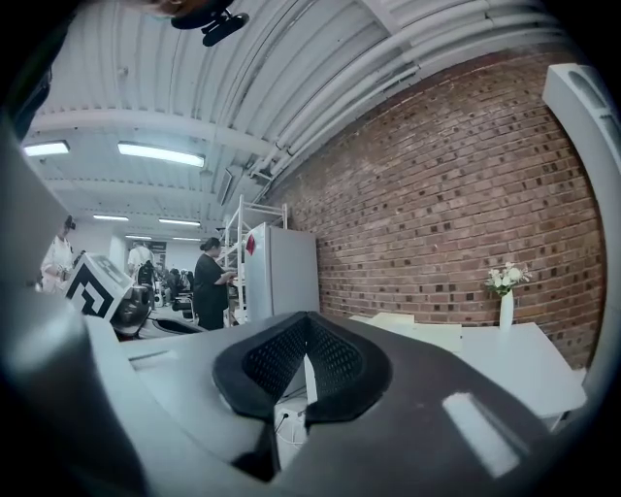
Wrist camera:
<question>distance from the box at (393, 319) to point (319, 174) in metres? A rough figure will do.</question>
<answer>1.6</answer>
<question>What's the z-distance of the box at (393, 319) from the camera in metres? A rough figure will do.</question>
<answer>0.9</answer>
<question>What distance separates point (396, 298) from the camera in metres? A rough figure will do.</question>
<answer>0.9</answer>
<question>Estimate depth: point (194, 196). (in metres) A rough figure will do.</question>
<answer>2.9</answer>
<question>For point (218, 248) and point (427, 244), how much farther from the camera is the first in metres? A rough figure will do.</question>
<answer>0.7</answer>
<question>Please give distance of point (427, 244) from point (396, 298). (in metres) A rough figure will do.</question>
<answer>0.4</answer>
<question>In this picture, how far from the camera is point (319, 174) in metres? A rough figure will do.</question>
<answer>1.6</answer>
<question>Let me know the depth of point (342, 249). (in metres) A rough figure will do.</question>
<answer>1.3</answer>
